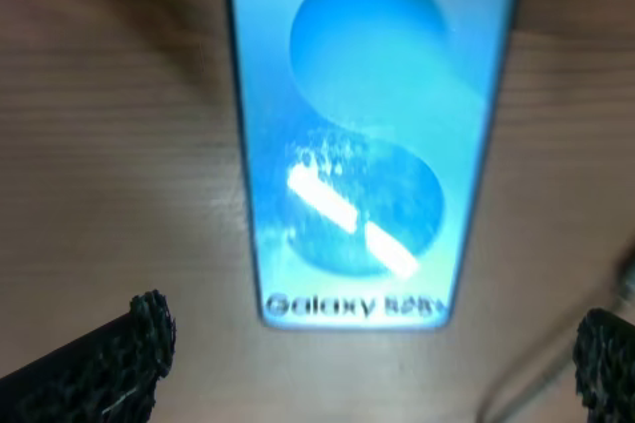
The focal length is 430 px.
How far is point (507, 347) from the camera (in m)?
0.193
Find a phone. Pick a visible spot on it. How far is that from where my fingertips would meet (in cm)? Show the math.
Where the fingertips would meet: at (369, 337), depth ≈ 9.5 cm
Phone: at (372, 21), depth ≈ 11.1 cm
Ahead = object depth - fingertip depth = 11.1 - 9.5 = 1.6 cm
Right of the fingertips ≈ 0.1 cm
Down from the fingertips ≈ -7.5 cm
Distance = √(ahead² + right² + down²) = √(1.6² + 0.1² + (-7.5)²) = 7.7 cm
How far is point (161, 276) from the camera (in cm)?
15.8
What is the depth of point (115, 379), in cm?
8.0
